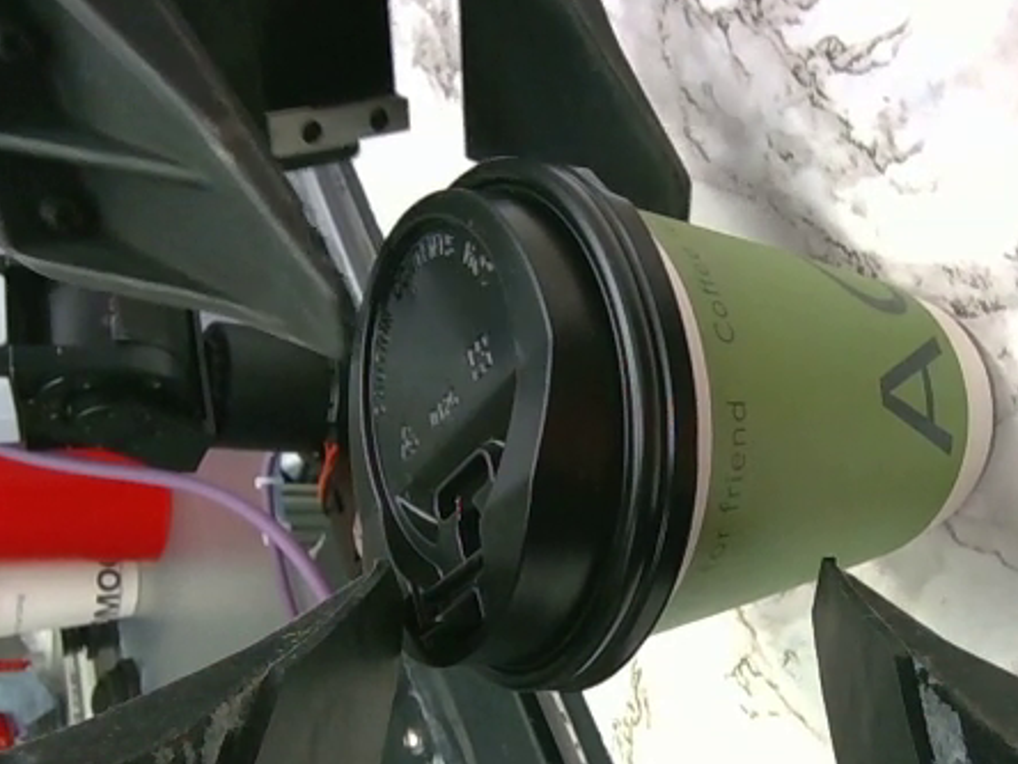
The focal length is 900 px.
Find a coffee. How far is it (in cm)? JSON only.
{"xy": [629, 416], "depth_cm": 11.9}
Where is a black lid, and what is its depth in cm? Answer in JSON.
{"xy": [523, 423], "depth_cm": 11.7}
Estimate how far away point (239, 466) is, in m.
0.589
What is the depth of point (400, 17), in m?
0.436
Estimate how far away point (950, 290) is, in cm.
21.3
